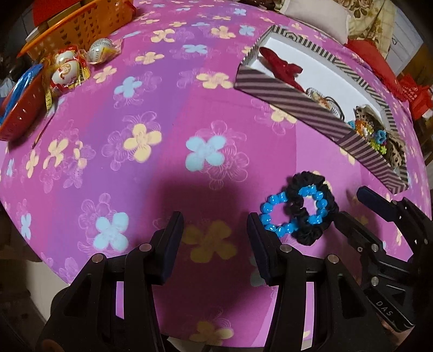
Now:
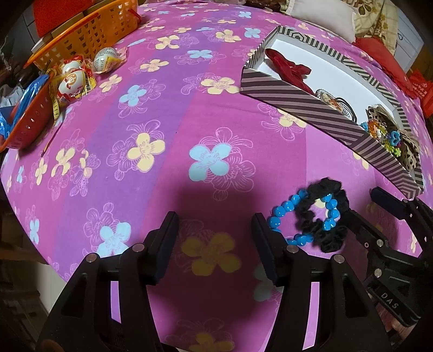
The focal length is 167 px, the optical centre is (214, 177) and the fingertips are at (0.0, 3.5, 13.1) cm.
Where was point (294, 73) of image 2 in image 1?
[287, 72]
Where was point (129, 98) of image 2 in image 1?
[125, 90]
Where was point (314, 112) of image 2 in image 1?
[304, 109]
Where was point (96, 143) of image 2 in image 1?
[90, 134]
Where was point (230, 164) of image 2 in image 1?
[225, 155]
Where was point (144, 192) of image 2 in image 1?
[142, 182]
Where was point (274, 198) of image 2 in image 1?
[266, 189]
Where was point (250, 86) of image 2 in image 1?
[244, 82]
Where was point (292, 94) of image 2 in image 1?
[284, 92]
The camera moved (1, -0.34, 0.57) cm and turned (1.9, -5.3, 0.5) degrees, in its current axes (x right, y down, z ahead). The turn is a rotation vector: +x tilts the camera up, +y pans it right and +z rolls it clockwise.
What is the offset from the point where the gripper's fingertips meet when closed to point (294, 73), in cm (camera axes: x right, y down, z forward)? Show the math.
Match in image 1: (287, 72)
Lens distortion: too large to triangulate
Depth by eye ≈ 15.9 cm
Right of the camera ≈ 9.9 cm
Down from the camera ≈ -12.7 cm
From the fingertips = (right, down, depth) - fingertips = (9.9, -12.7, 15.9) - (0.0, 3.5, 13.1) = (9.9, -16.2, 2.8) cm
Between the fingers? no
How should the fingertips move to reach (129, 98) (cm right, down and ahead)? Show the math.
Match in image 1: (125, 90)
Lens distortion: too large to triangulate
Depth by eye ≈ 17.3 cm
Right of the camera ≈ -10.5 cm
Down from the camera ≈ -9.8 cm
From the fingertips = (right, down, depth) - fingertips = (-10.5, -9.8, 17.3) - (0.0, 3.5, 13.1) = (-10.5, -13.3, 4.2) cm
Between the fingers? no
